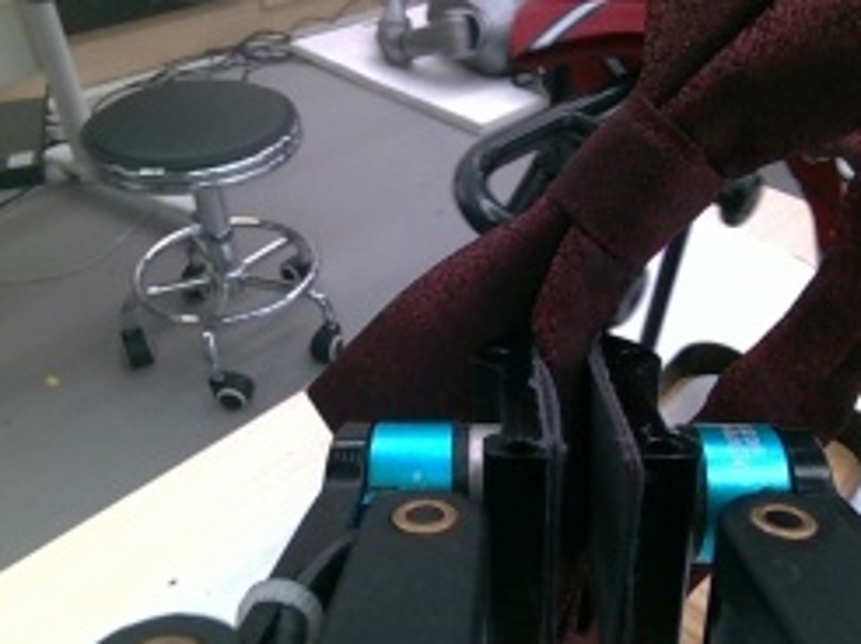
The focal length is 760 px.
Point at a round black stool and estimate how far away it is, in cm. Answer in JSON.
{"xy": [190, 138], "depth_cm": 108.3}
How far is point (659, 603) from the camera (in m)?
0.083
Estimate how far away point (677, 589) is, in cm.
8.3
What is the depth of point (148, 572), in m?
0.325
